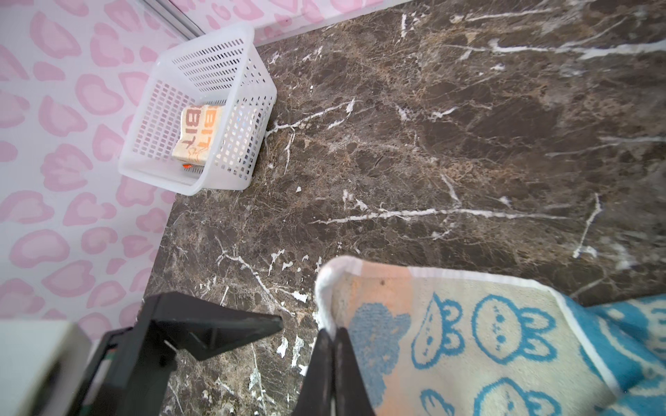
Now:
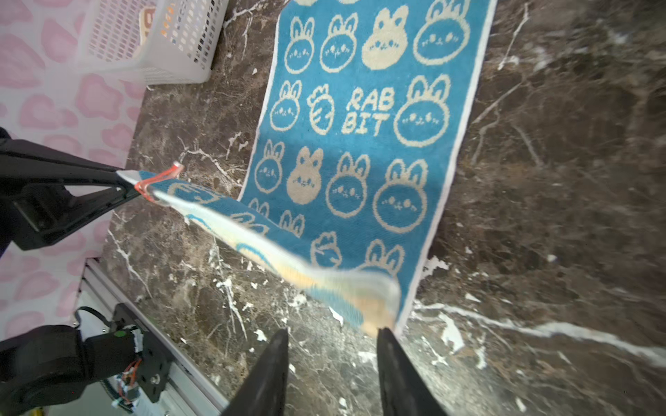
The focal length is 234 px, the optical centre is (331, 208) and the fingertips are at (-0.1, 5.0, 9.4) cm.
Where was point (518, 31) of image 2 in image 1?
[590, 220]
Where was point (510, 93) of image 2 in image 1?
[590, 288]
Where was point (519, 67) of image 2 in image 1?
[597, 260]
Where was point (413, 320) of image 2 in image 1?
out of view
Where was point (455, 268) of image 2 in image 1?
out of view
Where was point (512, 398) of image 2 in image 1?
out of view
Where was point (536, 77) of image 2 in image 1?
[620, 277]
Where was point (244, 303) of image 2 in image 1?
out of view
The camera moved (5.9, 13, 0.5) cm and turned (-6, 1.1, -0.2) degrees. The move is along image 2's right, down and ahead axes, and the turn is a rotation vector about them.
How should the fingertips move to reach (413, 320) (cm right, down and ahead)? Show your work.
Match in image 1: out of view, so can't triangulate
Estimated depth ≈ 20.6 cm
Right of the camera ≈ 7.3 cm
Down from the camera ≈ 9.3 cm
From the fingertips = (right, down, depth) - fingertips = (7.3, 9.3, 20.6) - (-0.1, 5.0, 9.4) = (7.4, 4.3, 11.2) cm
Would closing now pinch that exact spot? no
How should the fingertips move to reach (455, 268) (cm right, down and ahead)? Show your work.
Match in image 1: out of view, so can't triangulate
Estimated depth ≈ 19.6 cm
Right of the camera ≈ 10.5 cm
Down from the camera ≈ 4.7 cm
From the fingertips = (right, down, depth) - fingertips = (10.5, 4.7, 19.6) - (-0.1, 5.0, 9.4) = (10.6, -0.3, 10.2) cm
Would closing now pinch that exact spot? no
